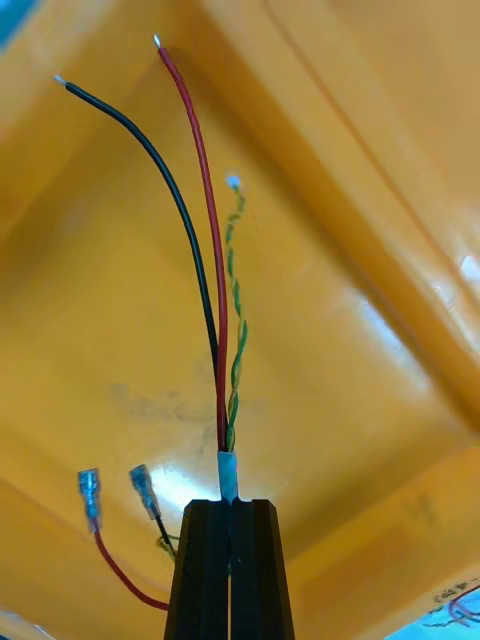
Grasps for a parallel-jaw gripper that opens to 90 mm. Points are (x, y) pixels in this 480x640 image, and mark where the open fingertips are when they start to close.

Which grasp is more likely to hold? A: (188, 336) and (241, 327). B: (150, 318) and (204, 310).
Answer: A

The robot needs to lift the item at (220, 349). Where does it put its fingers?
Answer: [[182, 340], [238, 321]]

